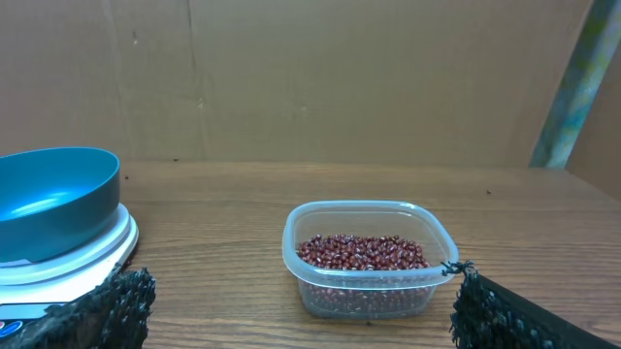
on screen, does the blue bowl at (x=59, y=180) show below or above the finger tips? In the image, the blue bowl at (x=59, y=180) is above the finger tips.
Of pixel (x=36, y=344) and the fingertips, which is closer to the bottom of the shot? Pixel (x=36, y=344) is nearer the bottom of the shot than the fingertips.
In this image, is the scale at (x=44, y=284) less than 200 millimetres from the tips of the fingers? no
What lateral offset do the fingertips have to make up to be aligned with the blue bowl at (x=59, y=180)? Close to 31.6 centimetres left.
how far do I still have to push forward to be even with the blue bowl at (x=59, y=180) It's 28.1 centimetres.
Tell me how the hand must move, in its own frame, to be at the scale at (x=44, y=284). It's 25.3 centimetres left, 15.0 centimetres down and 15.3 centimetres forward.
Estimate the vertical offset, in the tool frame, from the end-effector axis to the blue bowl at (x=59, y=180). Move 10.2 centimetres down.
